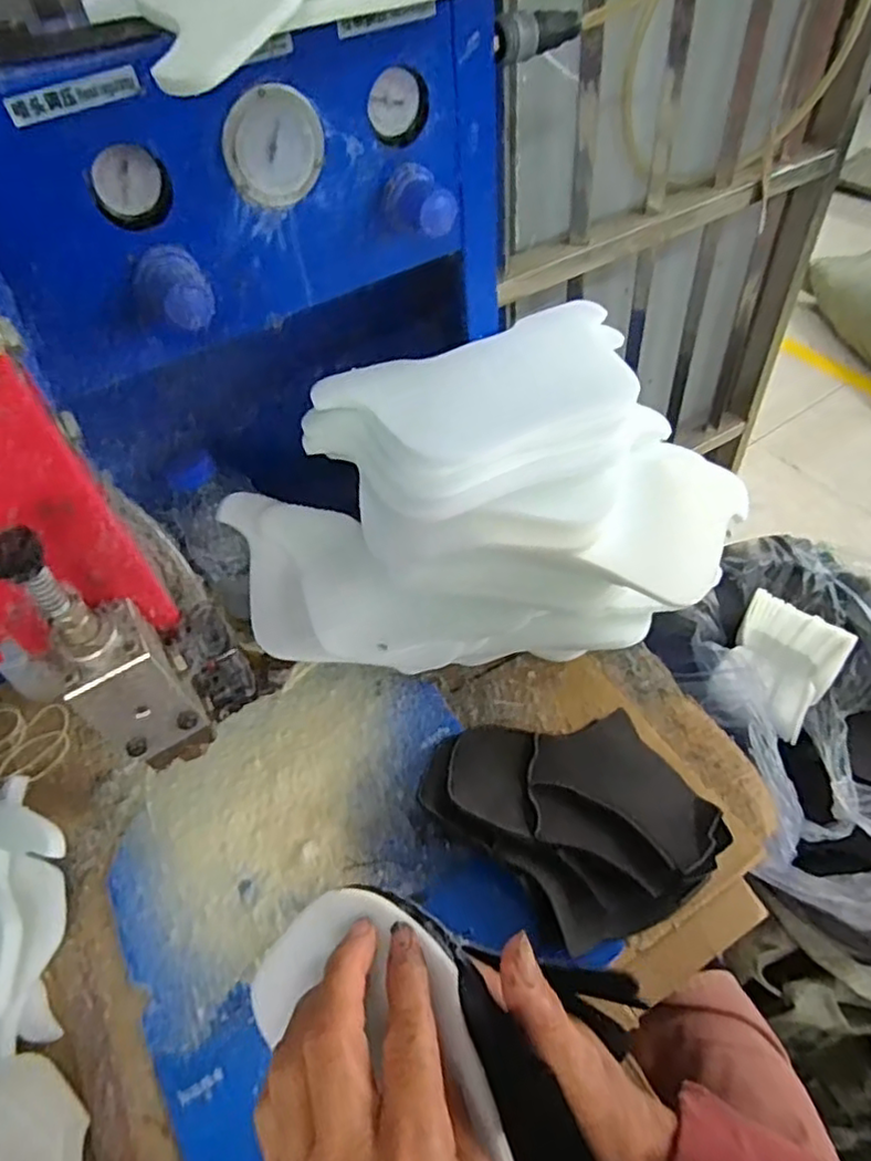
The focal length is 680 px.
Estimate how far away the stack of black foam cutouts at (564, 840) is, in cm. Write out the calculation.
Edges: (471, 727), (664, 921)
Real size ≈ 20.4 cm
Size in the image = sqrt((664 - 471)^2 + (921 - 727)^2) = 274 px
Distance from the camera = focal length * real size / size in the image = 680 * 20.4 / 274 = 50.6 cm
